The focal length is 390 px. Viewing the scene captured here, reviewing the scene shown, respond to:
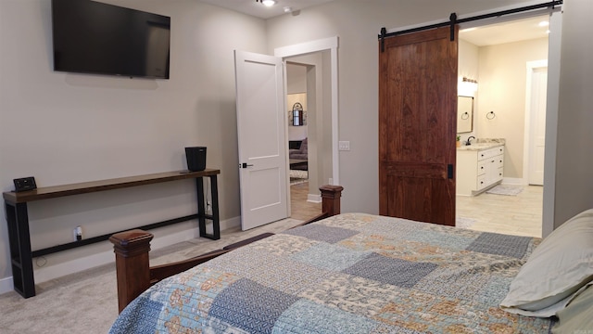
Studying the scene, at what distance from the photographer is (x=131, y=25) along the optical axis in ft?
12.2

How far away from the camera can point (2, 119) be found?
3080mm

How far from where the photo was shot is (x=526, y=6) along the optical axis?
3.26 metres

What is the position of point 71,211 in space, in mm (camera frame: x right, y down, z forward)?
(-2032, 406, 3504)

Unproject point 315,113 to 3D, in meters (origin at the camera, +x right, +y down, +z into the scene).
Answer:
(0.32, -0.90, 6.54)

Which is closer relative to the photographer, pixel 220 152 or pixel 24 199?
pixel 24 199

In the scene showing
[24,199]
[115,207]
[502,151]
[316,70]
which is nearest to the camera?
[24,199]

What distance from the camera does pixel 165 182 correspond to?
4.15 m

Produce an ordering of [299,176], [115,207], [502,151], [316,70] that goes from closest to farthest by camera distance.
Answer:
[115,207], [316,70], [502,151], [299,176]

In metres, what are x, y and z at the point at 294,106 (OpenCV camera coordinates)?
(-0.07, -1.71, 10.89)

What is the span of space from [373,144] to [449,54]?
1.19 meters

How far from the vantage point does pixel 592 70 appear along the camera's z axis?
3105 millimetres

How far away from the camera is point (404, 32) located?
3.95m

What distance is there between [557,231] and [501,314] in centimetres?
56

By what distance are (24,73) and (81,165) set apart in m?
0.87

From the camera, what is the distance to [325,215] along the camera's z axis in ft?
8.83

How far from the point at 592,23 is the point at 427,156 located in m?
1.67

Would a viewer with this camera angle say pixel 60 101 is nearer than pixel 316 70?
Yes

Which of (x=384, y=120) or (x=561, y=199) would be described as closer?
(x=561, y=199)

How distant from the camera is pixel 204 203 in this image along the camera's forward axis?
15.0 ft

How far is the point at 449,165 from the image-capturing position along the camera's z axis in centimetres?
376

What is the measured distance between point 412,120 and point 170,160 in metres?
2.62

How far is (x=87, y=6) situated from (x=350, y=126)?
2.84m
